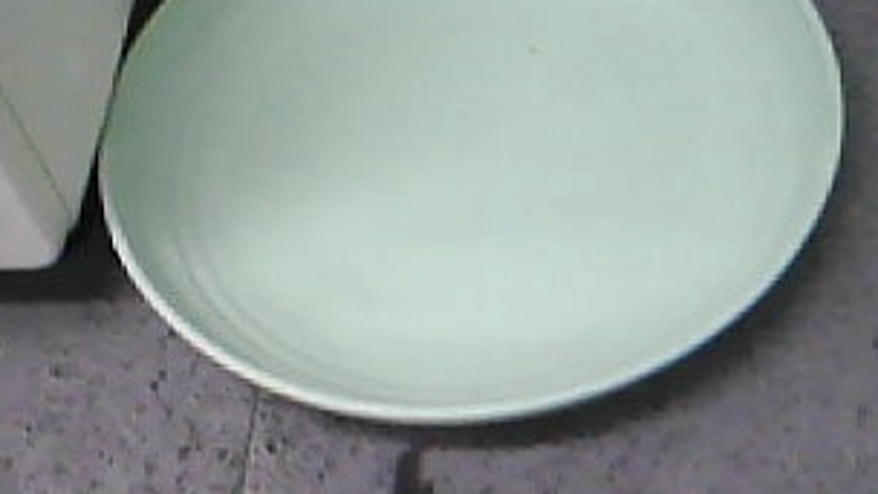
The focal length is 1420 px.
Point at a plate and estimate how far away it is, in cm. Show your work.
Location: (483, 128)
Endpoints: (105, 201), (840, 79)
Size in pixels = √((840 - 105)² + (201 - 79)²) = 745 px
Physical size ≈ 19.3 cm
Depth = focal length × physical size / size in pixels = 1420 × 19.3 / 745 = 36.8 cm
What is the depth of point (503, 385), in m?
0.344
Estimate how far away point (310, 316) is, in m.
0.373
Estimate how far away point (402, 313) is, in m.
0.371
